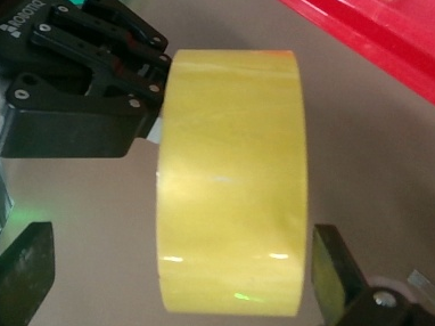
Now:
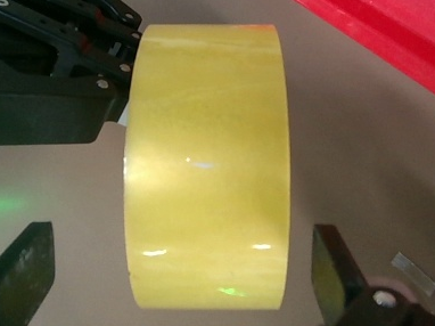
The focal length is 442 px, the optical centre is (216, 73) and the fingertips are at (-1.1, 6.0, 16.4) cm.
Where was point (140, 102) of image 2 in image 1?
[171, 121]
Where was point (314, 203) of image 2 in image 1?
[330, 216]
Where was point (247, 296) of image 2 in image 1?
[266, 302]
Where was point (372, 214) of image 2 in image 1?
[388, 230]
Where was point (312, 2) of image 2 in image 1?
[329, 25]
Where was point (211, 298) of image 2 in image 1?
[233, 303]
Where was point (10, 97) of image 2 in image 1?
[54, 114]
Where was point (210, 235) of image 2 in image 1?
[232, 244]
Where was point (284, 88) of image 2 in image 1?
[301, 109]
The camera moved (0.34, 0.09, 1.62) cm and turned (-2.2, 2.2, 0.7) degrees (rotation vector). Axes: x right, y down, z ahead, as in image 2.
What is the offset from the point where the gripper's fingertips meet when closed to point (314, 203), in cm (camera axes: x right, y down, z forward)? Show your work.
Match in image 1: (330, 216)
Lens distortion: small
With the camera's turn undone = (330, 216) rotated by (2.2, -2.2, -0.7) degrees = (312, 195)
Shift in y = 195 − 203 = -8 px, too small to triangulate
Depth ≈ 35.5 cm
Right of the camera = (x − centre x) × depth ÷ focal length = (314 − 216) × 35.5 ÷ 442 = 7.9 cm
Down from the camera = (y − centre y) × depth ÷ focal length = (203 − 73) × 35.5 ÷ 442 = 10.4 cm
From the fingertips = (right, down, depth) − fingertips = (7.9, 10.4, 35.5) − (-1.1, 6.0, 16.4) = (9.0, 4.4, 19.1) cm
Between the fingers? no
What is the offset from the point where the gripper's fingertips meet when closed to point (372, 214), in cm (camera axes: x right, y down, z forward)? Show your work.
Match in image 1: (388, 230)
Lens distortion: small
With the camera's turn undone = (388, 230) rotated by (2.2, -2.2, -0.7) degrees = (368, 207)
Shift in y = 207 − 214 = -7 px, too small to triangulate
Depth ≈ 32.3 cm
Right of the camera = (x − centre x) × depth ÷ focal length = (372 − 216) × 32.3 ÷ 442 = 11.4 cm
Down from the camera = (y − centre y) × depth ÷ focal length = (214 − 73) × 32.3 ÷ 442 = 10.3 cm
From the fingertips = (right, down, depth) − fingertips = (11.4, 10.3, 32.3) − (-1.1, 6.0, 16.4) = (12.5, 4.3, 15.9) cm
Between the fingers? no
